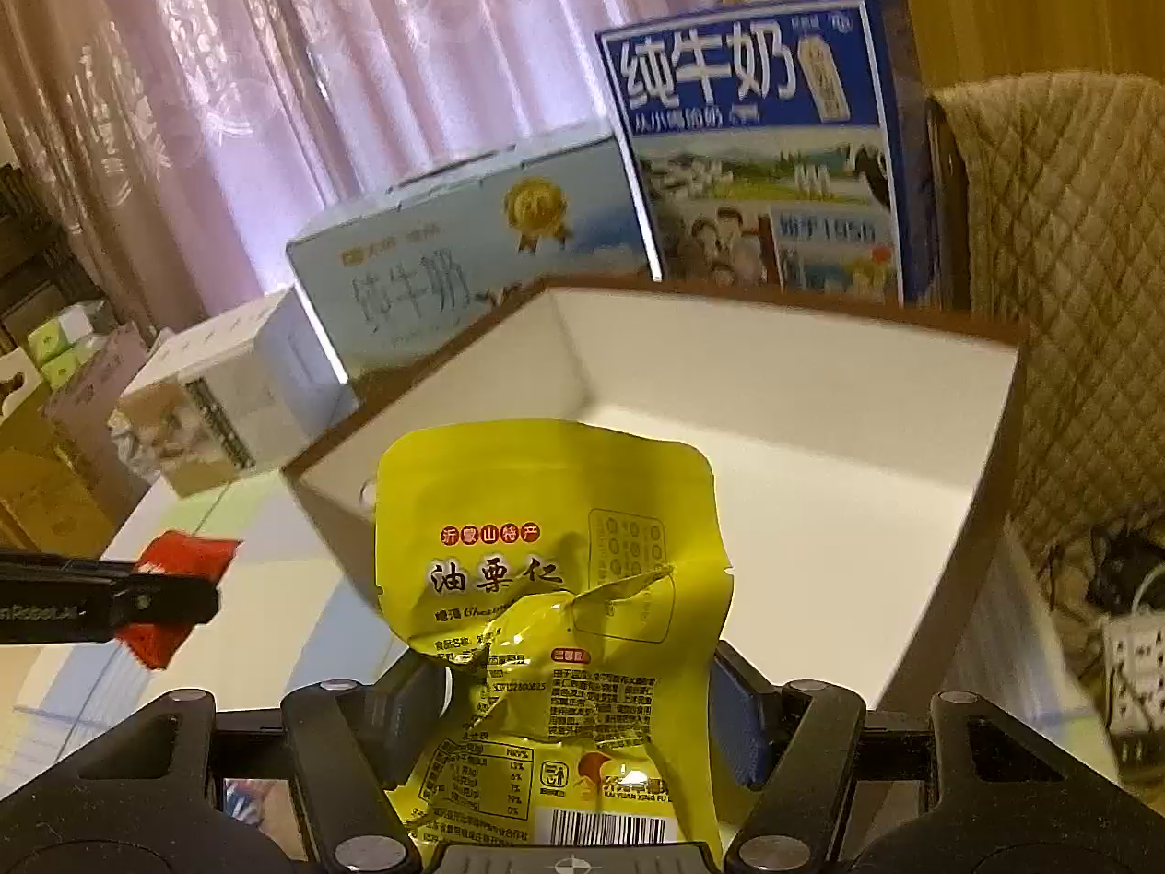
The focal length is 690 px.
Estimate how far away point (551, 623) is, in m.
0.119
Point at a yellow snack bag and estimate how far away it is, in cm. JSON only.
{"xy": [555, 561], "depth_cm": 12.2}
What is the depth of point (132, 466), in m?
1.114
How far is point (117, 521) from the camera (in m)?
1.123
